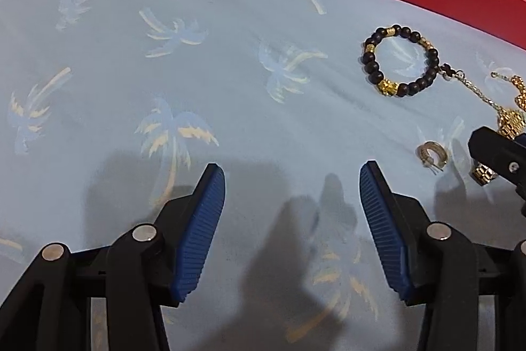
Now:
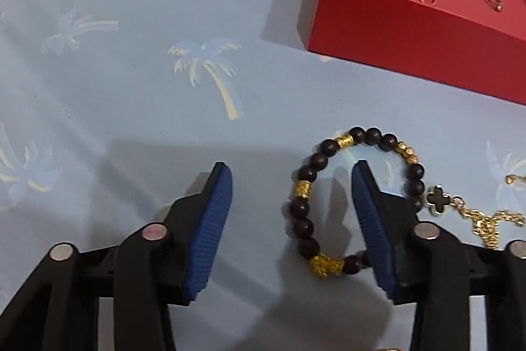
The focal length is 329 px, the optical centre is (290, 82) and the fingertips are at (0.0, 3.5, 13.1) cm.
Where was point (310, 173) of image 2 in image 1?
[373, 42]
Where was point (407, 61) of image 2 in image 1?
[426, 1]
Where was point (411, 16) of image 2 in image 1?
out of view
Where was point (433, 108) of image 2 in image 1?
[442, 28]
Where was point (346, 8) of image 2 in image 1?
out of view
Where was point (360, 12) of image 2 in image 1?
out of view
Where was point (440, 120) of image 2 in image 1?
[446, 34]
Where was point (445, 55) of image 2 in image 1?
out of view
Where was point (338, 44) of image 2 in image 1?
out of view
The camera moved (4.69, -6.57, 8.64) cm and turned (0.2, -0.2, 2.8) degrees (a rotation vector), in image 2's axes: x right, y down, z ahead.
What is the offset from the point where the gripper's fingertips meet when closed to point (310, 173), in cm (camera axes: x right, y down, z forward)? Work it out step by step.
Same point in image 1: (373, 42)
Lens distortion: small
With the camera's turn undone = (373, 42) rotated by (-0.2, 0.2, -2.8) degrees = (372, 39)
Parallax in y = 39 - 173 = -134 px
Pixels from centre = 39 - 82 = -43 px
Depth = (focal length · move down - pixels from centre · move ahead) / parallax = (329 · (-6.57) - (-43) · 8.64) / (-134) = (-2161.53 - (-371.52)) / (-134) = -1790.01 / (-134) = 13.4 cm
Right of the camera = (x - centre x) · depth / focal length = (310 - 290) · 13.4 / 329 = 0.8 cm
Down from the camera = (y - centre y) · depth / focal length = (173 - 82) · 13.4 / 329 = 3.7 cm
Offset = (right, down, depth) - fingertips = (0.8, 3.7, 13.4) - (0.0, 3.5, 13.1) = (0.8, 0.2, 0.3) cm
If I closed now, would that point be between the fingertips? yes
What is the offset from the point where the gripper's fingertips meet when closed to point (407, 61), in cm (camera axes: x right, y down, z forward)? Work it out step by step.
Same point in image 1: (426, 1)
Lens distortion: too large to triangulate
Depth by eye ≈ 17.4 cm
Right of the camera ≈ 6.5 cm
Down from the camera ≈ -1.2 cm
Offset = (right, down, depth) - fingertips = (6.5, -1.2, 17.4) - (0.0, 3.5, 13.1) = (6.5, -4.7, 4.3) cm
If I closed now, would that point be between the fingertips? no
